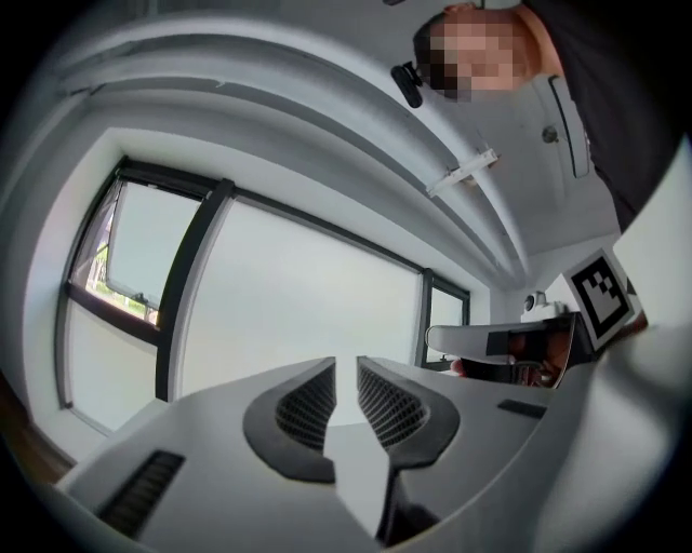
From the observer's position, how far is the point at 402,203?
3.174ft

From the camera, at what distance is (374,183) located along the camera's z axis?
87.4cm

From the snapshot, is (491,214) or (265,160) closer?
(265,160)

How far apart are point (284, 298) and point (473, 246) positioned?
164.2 cm

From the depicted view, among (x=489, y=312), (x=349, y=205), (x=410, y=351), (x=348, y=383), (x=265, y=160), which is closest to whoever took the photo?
(x=265, y=160)

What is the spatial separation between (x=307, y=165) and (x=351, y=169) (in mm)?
260

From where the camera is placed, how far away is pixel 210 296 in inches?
27.52

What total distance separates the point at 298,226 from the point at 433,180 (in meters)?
0.84

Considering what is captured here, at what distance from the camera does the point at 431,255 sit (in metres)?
1.16

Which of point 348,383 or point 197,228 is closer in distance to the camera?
point 197,228

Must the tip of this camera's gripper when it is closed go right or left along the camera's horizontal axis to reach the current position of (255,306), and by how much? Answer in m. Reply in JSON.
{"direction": "left", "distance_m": 0.492}

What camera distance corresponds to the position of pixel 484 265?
1.52 meters

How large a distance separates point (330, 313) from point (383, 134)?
100.4cm

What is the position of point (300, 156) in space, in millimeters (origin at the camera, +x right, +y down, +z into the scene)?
(-222, -593, 671)

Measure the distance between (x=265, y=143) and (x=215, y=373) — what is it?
1.18 metres

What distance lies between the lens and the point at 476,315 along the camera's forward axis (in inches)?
63.23

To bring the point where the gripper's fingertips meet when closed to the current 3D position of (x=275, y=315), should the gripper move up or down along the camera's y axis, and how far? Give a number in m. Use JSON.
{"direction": "down", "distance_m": 0.159}

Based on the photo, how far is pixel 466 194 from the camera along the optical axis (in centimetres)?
82.3

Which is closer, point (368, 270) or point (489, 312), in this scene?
point (368, 270)

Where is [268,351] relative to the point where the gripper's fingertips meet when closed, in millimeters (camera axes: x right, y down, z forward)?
(-429, 352, 691)

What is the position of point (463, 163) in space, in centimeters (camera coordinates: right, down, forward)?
(58.7, -57.2, 61.2)

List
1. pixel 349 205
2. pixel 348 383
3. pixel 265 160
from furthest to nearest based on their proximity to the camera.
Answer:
pixel 348 383 → pixel 349 205 → pixel 265 160

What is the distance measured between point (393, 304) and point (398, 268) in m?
0.31

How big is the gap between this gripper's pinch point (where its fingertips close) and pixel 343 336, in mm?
968

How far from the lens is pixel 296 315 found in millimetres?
907

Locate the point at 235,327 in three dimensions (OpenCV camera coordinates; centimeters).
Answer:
(-57.7, 26.3, 73.9)

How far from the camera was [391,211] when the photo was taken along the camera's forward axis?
901 mm
